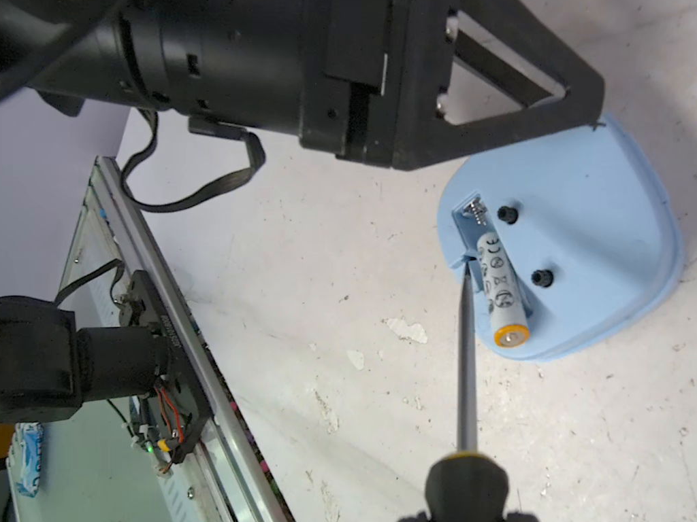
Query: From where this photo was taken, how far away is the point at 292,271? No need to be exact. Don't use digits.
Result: Fourteen inches
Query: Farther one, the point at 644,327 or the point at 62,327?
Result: The point at 62,327
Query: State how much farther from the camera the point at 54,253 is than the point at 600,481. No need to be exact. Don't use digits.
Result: Twenty-six inches
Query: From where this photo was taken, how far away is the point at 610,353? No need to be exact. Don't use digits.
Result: Seven inches
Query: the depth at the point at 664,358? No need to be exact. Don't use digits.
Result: Six inches
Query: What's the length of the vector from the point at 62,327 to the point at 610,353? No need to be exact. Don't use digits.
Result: Eighteen inches
